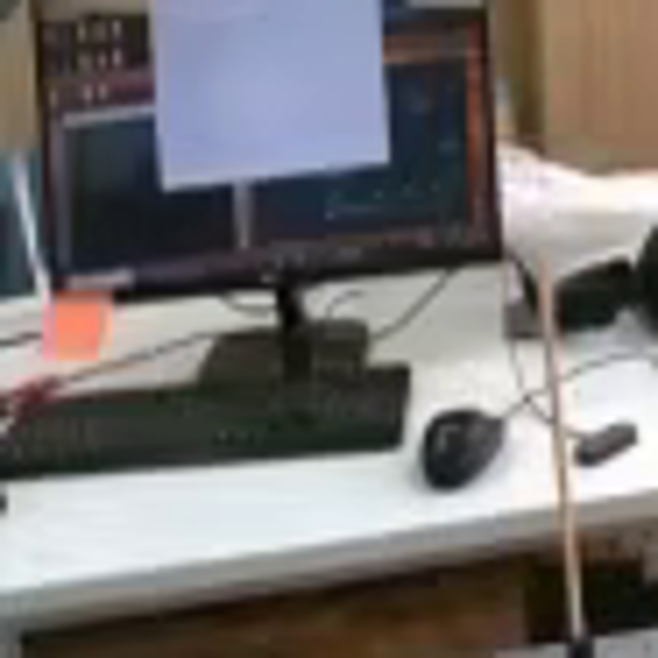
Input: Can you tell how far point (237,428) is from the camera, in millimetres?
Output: I'd estimate 991 millimetres.
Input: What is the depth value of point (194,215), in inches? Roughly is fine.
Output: I'd say 45 inches.
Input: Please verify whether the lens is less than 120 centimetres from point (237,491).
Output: Yep.
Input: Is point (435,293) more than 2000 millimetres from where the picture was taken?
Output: Nope.
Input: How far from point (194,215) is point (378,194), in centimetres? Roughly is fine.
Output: I get 22 centimetres.
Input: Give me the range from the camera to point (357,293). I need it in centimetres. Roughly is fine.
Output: 138 centimetres from the camera.
